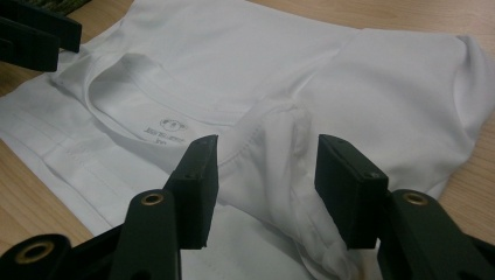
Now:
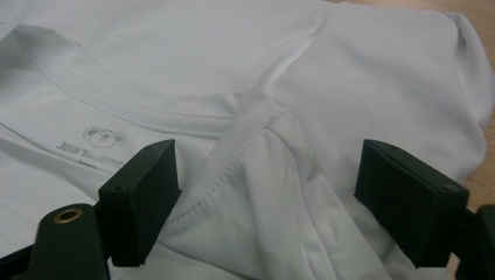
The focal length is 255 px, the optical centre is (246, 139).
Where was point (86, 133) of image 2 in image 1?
moved
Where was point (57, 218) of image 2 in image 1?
on the gripper
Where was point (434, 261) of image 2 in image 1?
on the gripper
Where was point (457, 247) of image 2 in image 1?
on the gripper
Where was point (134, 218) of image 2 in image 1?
on the gripper
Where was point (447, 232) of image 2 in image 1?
on the gripper
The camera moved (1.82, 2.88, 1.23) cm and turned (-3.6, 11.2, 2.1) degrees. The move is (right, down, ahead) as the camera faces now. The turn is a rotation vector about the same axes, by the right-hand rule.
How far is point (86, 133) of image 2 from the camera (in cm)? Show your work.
Same point in image 1: it moved, so can't triangulate
Estimated depth ≈ 10.1 cm
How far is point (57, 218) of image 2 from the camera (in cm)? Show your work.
Same point in image 1: it moves with the camera, so can't triangulate
Estimated depth ≈ 5.8 cm
